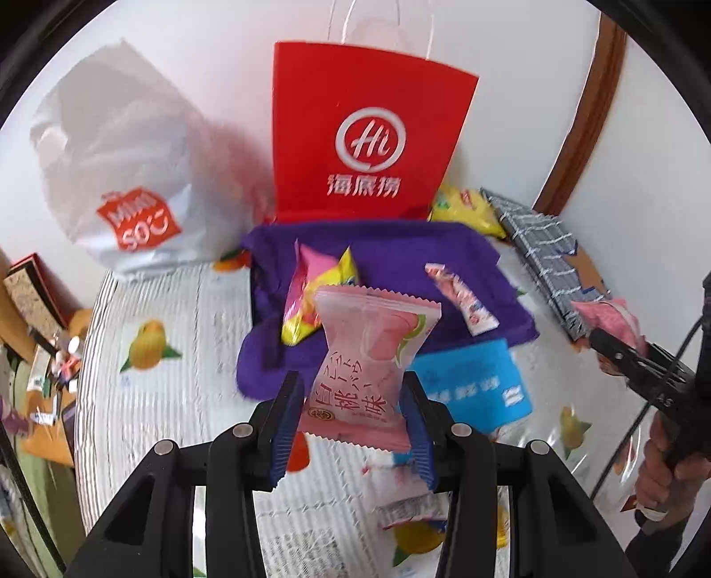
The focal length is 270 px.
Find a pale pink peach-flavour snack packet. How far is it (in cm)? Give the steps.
Location: (368, 355)
Edges: (348, 442), (380, 289)
Size in the image = sqrt((380 - 348)^2 + (442 - 289)^2) = 156 px
Real size ≈ 6.6 cm
Depth = focal length * real size / size in the image = 270 * 6.6 / 156 = 11.4 cm
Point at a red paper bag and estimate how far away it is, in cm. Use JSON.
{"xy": [368, 147], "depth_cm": 28.2}
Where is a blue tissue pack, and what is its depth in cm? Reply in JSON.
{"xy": [470, 387], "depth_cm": 21.4}
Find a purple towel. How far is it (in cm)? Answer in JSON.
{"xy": [400, 262], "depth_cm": 37.4}
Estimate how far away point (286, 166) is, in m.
0.28
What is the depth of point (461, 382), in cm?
21.6
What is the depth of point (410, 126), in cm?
26.5
